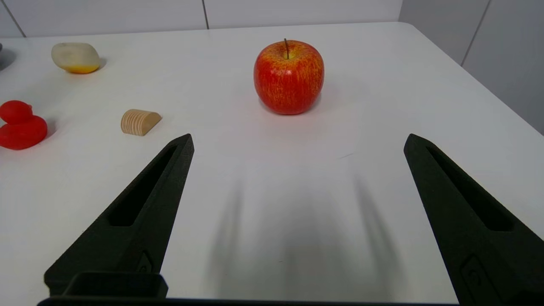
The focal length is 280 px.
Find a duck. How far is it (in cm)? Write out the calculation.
Position in the image: (21, 125)
Endpoints: (24, 102), (24, 148)
Apparent size = 148 - 102 = 46 px
True size: about 5.0 cm
Distance from the camera = focal length * true size / apparent size = 280 * 5.0 / 46 = 30.4 cm
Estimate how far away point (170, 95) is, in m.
0.372
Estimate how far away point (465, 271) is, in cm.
8.2
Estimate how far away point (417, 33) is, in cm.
52.4
